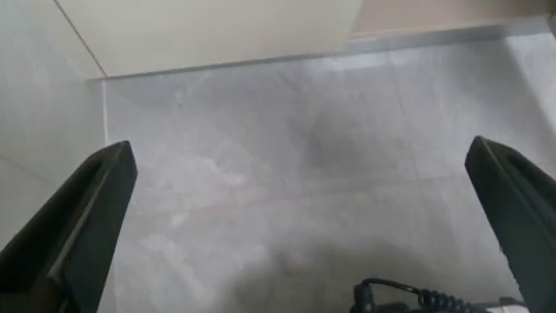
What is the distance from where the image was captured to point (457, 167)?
0.881 metres

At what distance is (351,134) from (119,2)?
0.495 metres

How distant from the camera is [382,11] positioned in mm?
827

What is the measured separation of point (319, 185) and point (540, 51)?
0.572 meters

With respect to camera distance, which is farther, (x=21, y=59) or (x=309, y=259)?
(x=309, y=259)

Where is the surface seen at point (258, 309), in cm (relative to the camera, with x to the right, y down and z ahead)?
(-3.4, 27.3, 78.8)

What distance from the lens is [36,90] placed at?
0.562 metres

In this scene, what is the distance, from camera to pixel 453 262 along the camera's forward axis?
833mm

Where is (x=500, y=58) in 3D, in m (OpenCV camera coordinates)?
(0.473, -0.208, 0.961)

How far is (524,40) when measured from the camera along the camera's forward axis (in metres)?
0.978

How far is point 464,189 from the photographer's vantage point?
0.870m

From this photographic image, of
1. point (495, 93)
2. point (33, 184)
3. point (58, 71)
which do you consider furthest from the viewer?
point (495, 93)

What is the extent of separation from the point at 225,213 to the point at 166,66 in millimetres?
283

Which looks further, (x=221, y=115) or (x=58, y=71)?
(x=221, y=115)

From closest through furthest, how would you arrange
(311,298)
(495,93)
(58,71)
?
(58,71) → (311,298) → (495,93)

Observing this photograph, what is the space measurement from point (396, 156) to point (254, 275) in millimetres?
361

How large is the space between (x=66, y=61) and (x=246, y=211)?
1.295ft

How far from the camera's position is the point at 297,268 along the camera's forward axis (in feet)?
2.667

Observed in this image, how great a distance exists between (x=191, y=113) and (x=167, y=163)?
109 millimetres

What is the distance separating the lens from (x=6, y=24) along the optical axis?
49.9 cm

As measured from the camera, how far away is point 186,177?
84.7cm

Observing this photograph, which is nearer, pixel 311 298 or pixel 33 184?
pixel 33 184

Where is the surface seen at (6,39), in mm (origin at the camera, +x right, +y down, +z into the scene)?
(-304, -131, 496)
